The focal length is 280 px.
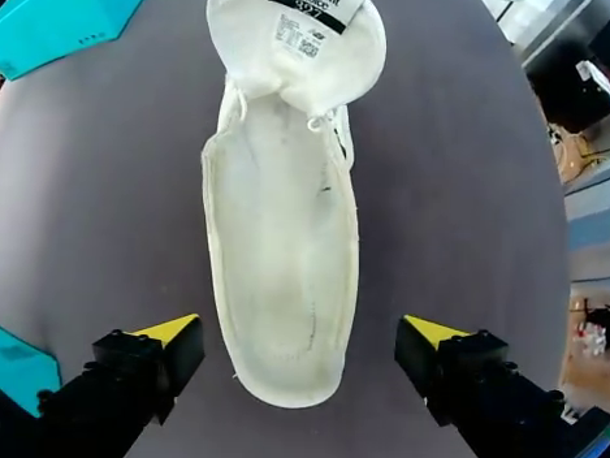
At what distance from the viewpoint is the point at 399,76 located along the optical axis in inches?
10.42

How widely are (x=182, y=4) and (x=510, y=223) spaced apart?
0.510 m

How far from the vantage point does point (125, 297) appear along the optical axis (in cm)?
20.1

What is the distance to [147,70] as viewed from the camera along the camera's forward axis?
23.9 cm

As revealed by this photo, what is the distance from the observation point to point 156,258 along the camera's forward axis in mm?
210

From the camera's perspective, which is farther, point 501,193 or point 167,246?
point 501,193

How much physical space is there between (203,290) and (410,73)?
31.4cm

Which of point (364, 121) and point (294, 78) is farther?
point (364, 121)

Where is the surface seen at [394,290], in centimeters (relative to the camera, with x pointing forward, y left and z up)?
(22.5, -7.7, -5.4)

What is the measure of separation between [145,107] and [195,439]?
33.1 centimetres

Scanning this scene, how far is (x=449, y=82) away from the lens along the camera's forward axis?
272 mm

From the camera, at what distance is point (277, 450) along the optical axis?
19.1 cm

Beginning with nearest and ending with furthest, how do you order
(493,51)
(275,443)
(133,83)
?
(275,443) → (133,83) → (493,51)

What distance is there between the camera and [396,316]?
0.726ft

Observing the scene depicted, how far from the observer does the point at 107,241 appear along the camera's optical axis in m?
0.207

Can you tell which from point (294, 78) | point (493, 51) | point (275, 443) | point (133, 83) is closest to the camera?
point (294, 78)

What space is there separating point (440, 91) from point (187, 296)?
0.340 meters

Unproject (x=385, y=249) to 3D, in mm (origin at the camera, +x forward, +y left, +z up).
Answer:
(230, -69, -18)

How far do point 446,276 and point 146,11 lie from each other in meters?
0.515

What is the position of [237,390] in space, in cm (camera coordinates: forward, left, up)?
(19.9, 5.6, -13.7)

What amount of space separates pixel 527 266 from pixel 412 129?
210 mm

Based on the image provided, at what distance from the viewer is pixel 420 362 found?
8.2 cm

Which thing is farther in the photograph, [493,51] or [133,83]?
[493,51]
